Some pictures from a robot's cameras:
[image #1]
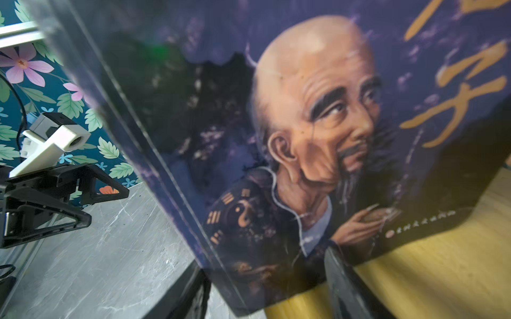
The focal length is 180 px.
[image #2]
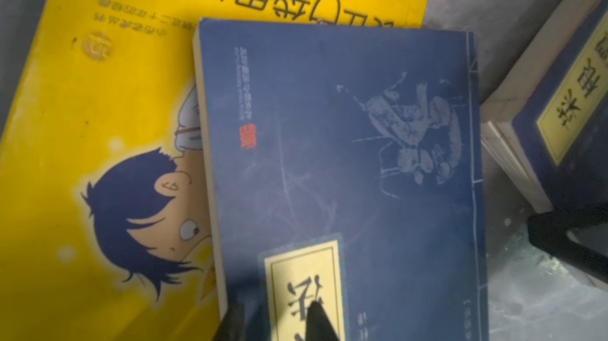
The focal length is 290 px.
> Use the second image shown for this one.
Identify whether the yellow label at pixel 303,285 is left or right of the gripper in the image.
right
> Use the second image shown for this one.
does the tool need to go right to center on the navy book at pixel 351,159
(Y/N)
Y
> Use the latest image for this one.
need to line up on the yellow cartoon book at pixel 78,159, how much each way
left by 0.068 m / up by 0.040 m
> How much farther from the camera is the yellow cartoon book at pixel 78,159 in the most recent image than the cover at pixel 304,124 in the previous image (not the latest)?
0.043 m
